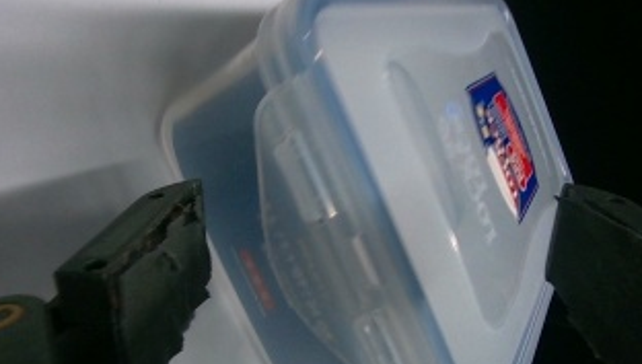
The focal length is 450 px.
<question>Is the point at x=457, y=348 out past 3 in from the camera?</question>
<answer>Yes</answer>
<question>What depth would a depth sensor at the camera report for the point at x=225, y=144?</question>
<answer>Roughly 4.7 in</answer>
<question>depth check: the lidded container @ x=396, y=204 vs the point at x=385, y=33, which is farther</question>
<answer>The point at x=385, y=33</answer>
<question>i need the depth for the point at x=138, y=340</question>
<answer>Roughly 2.8 in</answer>
<question>Given the point at x=118, y=340 and the point at x=402, y=223, return the one closer to the camera.</question>
<answer>The point at x=118, y=340</answer>
<question>How far from the camera would you say the point at x=173, y=325 is?</question>
<answer>Roughly 3.3 in</answer>
